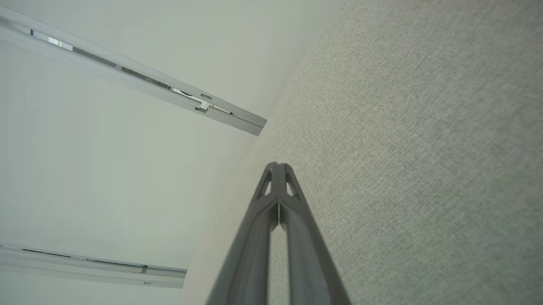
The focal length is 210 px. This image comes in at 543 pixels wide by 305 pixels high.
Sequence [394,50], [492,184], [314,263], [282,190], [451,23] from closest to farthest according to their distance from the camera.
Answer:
1. [314,263]
2. [282,190]
3. [492,184]
4. [451,23]
5. [394,50]

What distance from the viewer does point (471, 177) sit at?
113mm

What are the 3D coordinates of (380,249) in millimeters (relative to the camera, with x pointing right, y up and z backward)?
(77, -70, -146)

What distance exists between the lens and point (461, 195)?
0.11 meters

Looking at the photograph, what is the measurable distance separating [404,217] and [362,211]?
33 millimetres

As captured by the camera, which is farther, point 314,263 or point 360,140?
point 360,140

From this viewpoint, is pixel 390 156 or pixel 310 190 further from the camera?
pixel 310 190

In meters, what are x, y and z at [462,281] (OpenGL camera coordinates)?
(0.100, -0.069, -0.104)

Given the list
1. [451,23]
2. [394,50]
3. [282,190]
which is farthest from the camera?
[394,50]

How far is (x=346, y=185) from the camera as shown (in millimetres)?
187

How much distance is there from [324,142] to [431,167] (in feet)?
0.37

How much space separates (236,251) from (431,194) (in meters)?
0.13

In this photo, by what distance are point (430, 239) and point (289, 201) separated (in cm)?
10.5

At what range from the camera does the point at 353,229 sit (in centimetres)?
16.8

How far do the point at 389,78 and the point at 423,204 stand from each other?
0.366 ft

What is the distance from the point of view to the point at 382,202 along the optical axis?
15.4 cm

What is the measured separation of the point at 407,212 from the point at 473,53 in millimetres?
112

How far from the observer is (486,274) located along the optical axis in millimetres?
96

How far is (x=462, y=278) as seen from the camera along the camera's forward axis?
10.4 centimetres

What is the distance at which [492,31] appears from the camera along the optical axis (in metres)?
0.12

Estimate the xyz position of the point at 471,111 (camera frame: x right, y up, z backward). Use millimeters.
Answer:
(120, 24, -121)

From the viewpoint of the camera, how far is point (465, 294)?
10.1cm
